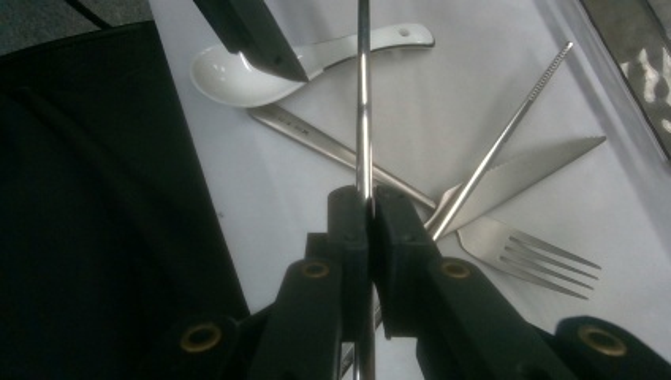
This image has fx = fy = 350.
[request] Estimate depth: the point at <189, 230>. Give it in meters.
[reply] roughly 0.239 m
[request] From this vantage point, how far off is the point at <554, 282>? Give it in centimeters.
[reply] roughly 18.0 cm
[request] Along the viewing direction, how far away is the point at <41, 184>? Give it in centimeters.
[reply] roughly 22.3 cm
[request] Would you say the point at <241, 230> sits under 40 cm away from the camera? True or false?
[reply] true
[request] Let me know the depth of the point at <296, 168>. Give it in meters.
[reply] roughly 0.186 m
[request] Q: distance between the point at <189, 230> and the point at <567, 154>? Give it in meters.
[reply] roughly 0.239 m
